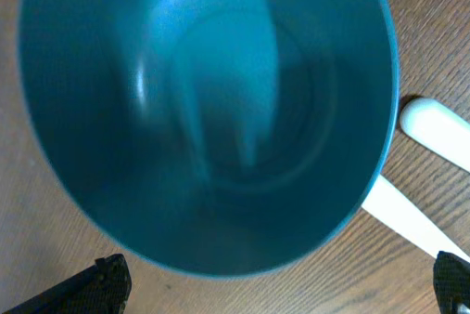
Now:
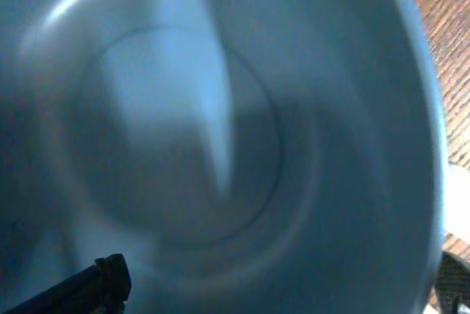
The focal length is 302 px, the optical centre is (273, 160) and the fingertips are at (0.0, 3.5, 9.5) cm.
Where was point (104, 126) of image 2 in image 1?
[188, 83]
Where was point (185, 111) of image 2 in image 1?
[246, 69]
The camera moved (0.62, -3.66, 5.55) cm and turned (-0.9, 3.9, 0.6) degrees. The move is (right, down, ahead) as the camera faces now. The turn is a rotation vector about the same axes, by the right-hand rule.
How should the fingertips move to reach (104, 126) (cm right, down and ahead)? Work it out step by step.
Same point in image 1: (188, 83)
Lens distortion: small
With the camera's turn undone = (188, 83) rotated by (0.9, -3.9, -0.6) degrees = (164, 77)
Disparity in x = 164 − 104 = 60 px
Pixels from centre = 164 − 273 = -109 px
Depth = (focal length × move right − pixels from centre × move ahead) / disparity = (302 × 0.62 − (-109) × 5.55) / 60 = (187.24 − (-604.95)) / 60 = 792.19 / 60 = 13.2 cm
Right of the camera = (x − centre x) × depth / focal length = (104 − 273) × 13.2 / 302 = -7.4 cm
Down from the camera = (y − centre y) × depth / focal length = (126 − 160) × 13.2 / 302 = -1.5 cm
Offset = (right, down, depth) − fingertips = (-7.4, -1.5, 13.2) − (0.0, 3.5, 9.5) = (-7.4, -5.0, 3.7) cm
Is that point where the fingertips would close? no
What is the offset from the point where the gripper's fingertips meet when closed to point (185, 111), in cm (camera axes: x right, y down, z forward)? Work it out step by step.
Same point in image 1: (246, 69)
Lens distortion: small
With the camera's turn undone = (246, 69) rotated by (0.9, -3.9, -0.6) degrees = (224, 63)
Disparity in y = 63 − 111 = -48 px
Pixels from centre = 63 − 160 = -97 px
Depth = (focal length × move down − pixels from centre × move ahead) / disparity = (302 × (-3.66) − (-97) × 5.55) / (-48) = (-1105.32 − (-538.35)) / (-48) = -566.97 / (-48) = 11.8 cm
Right of the camera = (x − centre x) × depth / focal length = (185 − 273) × 11.8 / 302 = -3.4 cm
Down from the camera = (y − centre y) × depth / focal length = (111 − 160) × 11.8 / 302 = -1.9 cm
Offset = (right, down, depth) − fingertips = (-3.4, -1.9, 11.8) − (0.0, 3.5, 9.5) = (-3.4, -5.4, 2.3) cm
Is that point where the fingertips would close? no
